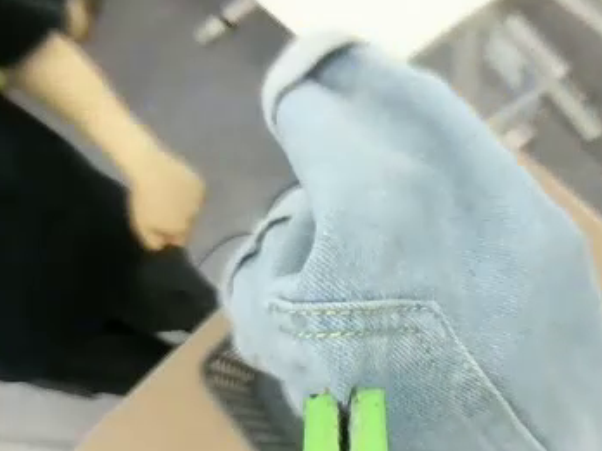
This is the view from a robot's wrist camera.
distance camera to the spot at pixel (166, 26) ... 217 cm
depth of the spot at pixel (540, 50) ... 173 cm
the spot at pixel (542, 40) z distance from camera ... 179 cm
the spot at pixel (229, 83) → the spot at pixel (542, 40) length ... 99 cm
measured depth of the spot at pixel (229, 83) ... 199 cm
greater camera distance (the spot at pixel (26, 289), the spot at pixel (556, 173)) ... the spot at pixel (556, 173)
